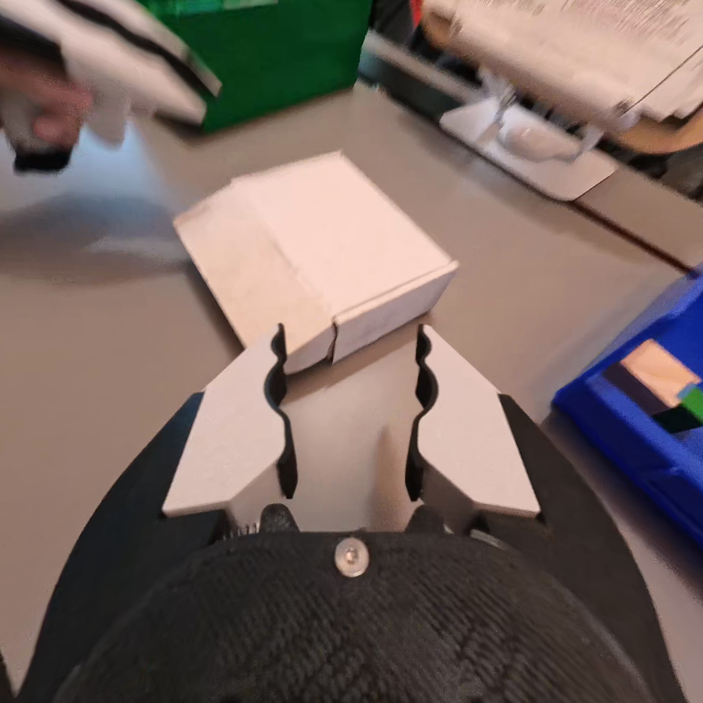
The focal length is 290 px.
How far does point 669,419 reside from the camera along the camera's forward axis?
21.7 cm

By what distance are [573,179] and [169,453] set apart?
0.53 m

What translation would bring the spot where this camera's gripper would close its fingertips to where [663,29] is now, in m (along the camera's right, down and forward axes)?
(0.260, -0.254, 0.093)

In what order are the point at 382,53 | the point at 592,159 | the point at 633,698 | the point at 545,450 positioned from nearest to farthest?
the point at 633,698 → the point at 545,450 → the point at 592,159 → the point at 382,53

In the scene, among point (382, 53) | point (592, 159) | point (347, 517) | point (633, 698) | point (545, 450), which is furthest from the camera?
point (382, 53)

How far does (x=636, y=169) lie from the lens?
72.91 inches

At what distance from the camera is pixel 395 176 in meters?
0.36

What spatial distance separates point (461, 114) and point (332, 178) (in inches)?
13.77

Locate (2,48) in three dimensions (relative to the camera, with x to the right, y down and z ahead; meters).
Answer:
(-0.173, -0.150, 0.146)

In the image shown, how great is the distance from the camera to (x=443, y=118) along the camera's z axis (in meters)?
0.44

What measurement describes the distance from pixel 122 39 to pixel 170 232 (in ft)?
0.40

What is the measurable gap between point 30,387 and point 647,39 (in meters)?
0.55

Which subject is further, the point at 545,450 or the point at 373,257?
the point at 373,257

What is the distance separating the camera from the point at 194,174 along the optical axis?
1.029 feet

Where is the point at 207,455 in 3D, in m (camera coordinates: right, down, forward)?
(-0.035, 0.025, 0.071)

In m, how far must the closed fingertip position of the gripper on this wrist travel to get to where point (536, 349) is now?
0.19

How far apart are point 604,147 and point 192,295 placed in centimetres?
260.2

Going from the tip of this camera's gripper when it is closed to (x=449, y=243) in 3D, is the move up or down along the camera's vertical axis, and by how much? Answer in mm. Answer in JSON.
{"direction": "up", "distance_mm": 98}

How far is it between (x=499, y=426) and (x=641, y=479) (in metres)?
0.18

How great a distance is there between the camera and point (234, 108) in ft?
1.15

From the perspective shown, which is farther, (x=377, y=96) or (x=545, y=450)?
(x=377, y=96)

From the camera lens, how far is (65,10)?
170mm

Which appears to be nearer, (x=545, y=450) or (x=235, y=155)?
(x=545, y=450)

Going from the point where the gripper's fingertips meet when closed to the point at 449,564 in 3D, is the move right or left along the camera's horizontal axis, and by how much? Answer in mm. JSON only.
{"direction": "right", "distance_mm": 16}

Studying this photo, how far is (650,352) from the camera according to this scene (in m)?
0.21

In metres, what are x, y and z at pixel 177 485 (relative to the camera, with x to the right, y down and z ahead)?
(-0.038, 0.029, 0.064)

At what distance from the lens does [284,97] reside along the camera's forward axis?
38.6 centimetres
